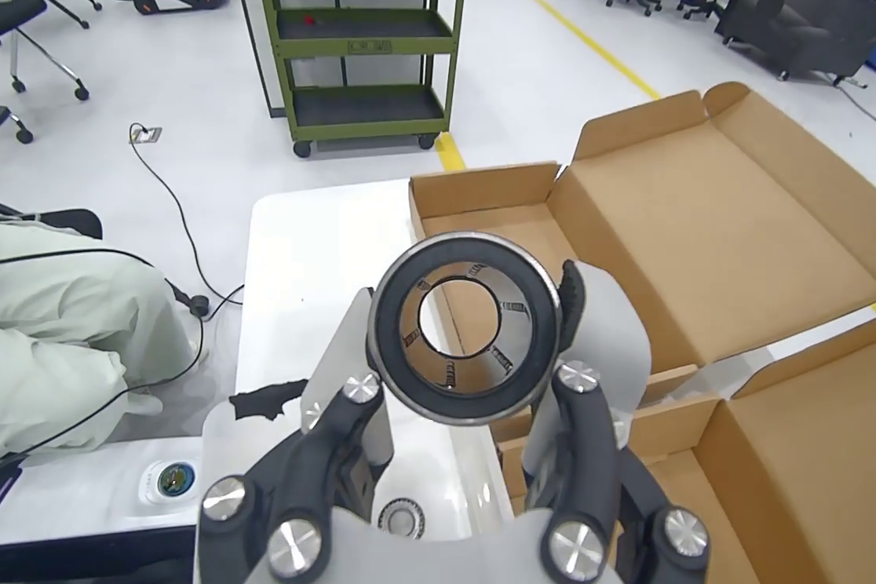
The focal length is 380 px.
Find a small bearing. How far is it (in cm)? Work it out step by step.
Location: (400, 520)
Edge pixels: (382, 510), (425, 523)
Span in pixels = √((425 - 382)² + (523 - 510)²) = 45 px
Actual span ≈ 3.6 cm
Distance = focal length · actual span / span in pixels = 380 · 3.6 / 45 = 30.4 cm
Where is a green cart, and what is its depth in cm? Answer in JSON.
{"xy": [359, 27], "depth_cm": 128.9}
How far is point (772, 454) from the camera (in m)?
0.27
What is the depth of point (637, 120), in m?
0.47
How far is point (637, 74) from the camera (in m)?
2.13
